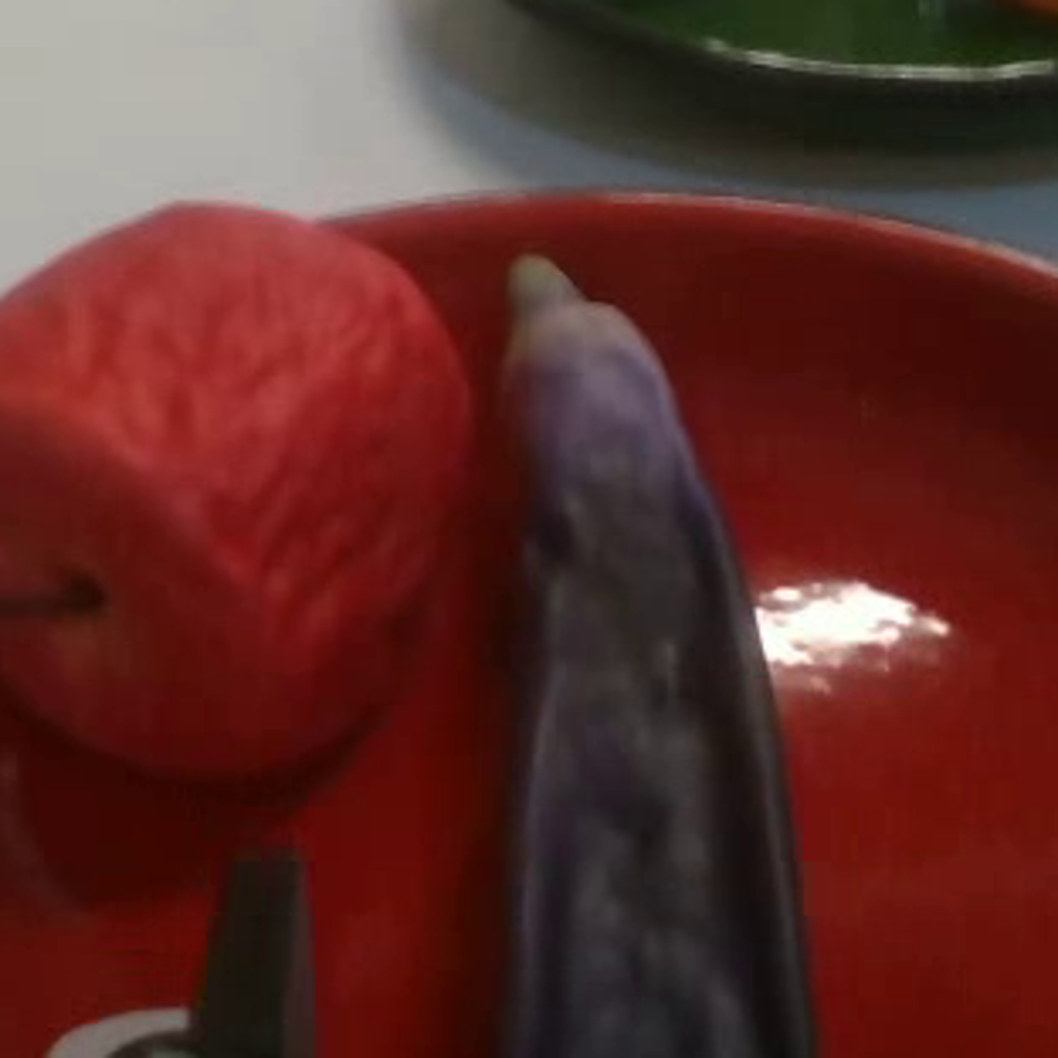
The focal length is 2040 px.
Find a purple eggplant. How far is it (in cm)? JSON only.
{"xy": [642, 778], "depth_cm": 22.9}
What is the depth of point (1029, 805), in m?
0.265
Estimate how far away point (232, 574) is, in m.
0.245
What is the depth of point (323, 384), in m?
0.254
